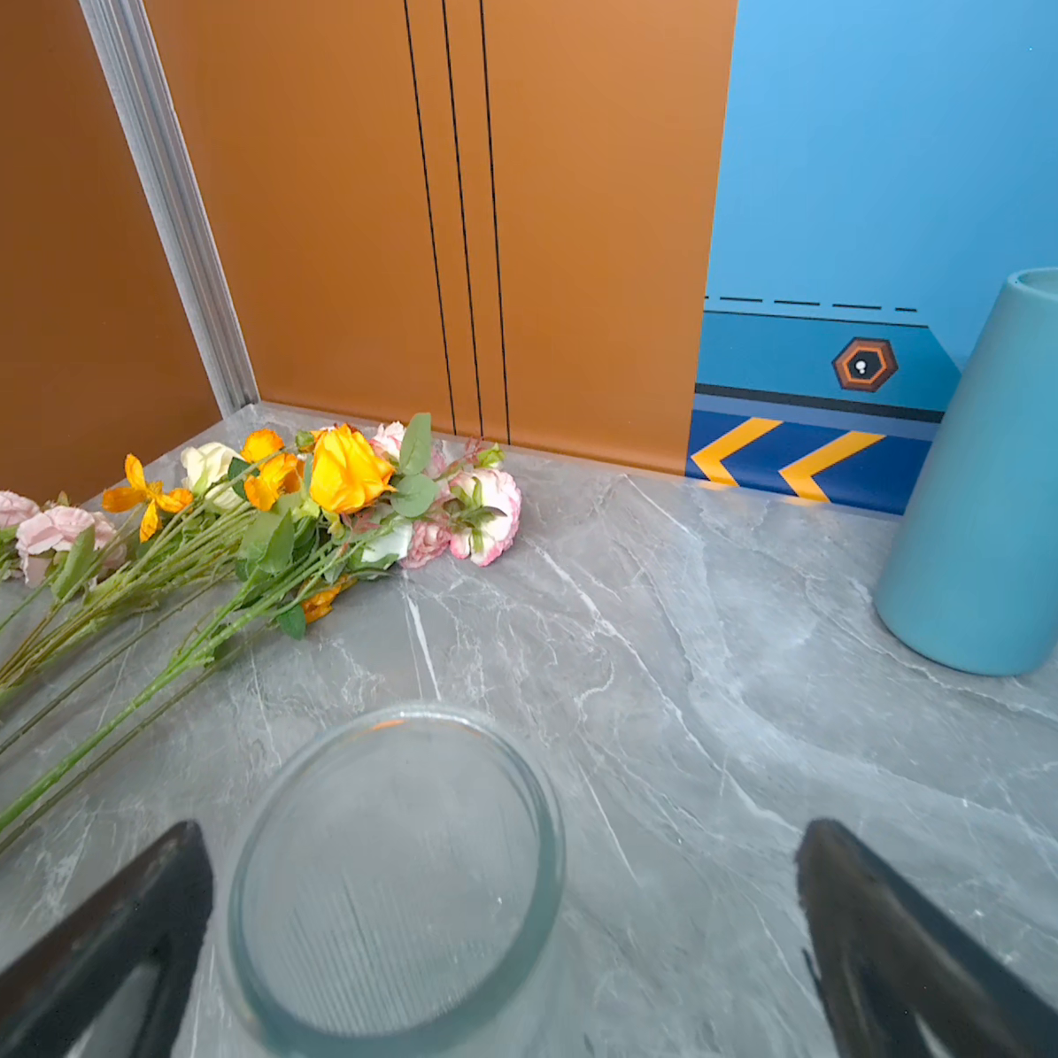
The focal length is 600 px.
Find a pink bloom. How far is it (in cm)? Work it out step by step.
Position in the image: (479, 543)
Edges: (483, 566), (488, 469)
Size in the image = sqrt((488 - 483)**2 + (566 - 469)**2) = 97 px
True size ~ 7.5 cm
Depth = focal length * true size / size in the image = 600 * 7.5 / 97 = 46.4 cm
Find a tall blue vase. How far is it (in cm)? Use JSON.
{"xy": [1039, 436], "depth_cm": 30.4}
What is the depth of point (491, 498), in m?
0.487
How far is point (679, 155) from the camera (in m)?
0.482
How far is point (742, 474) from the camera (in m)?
0.595
